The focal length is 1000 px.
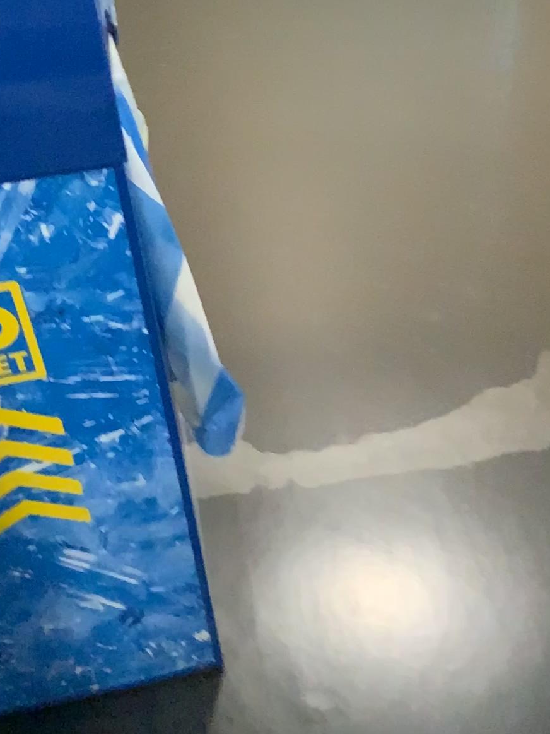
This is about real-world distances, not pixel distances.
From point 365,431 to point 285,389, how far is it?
0.60 feet

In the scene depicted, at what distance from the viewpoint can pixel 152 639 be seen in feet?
4.50

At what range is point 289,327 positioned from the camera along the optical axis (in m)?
1.99

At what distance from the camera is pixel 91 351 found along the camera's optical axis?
102cm

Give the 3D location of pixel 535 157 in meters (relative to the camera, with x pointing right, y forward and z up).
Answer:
(0.62, 2.36, 0.50)

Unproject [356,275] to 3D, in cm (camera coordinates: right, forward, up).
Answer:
(17, 209, 19)

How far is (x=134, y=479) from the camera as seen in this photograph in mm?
1169

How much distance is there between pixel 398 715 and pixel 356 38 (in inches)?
80.9

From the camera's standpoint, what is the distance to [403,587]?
154cm

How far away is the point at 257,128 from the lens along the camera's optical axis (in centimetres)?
253

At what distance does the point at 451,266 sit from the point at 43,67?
54.8 inches

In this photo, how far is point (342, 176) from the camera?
2363 mm

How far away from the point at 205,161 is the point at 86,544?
1.40 metres

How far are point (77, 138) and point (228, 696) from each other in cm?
88

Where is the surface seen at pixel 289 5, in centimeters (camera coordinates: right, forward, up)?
(5, 307, 112)

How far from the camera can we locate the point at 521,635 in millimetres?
1466

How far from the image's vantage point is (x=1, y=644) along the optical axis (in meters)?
1.33
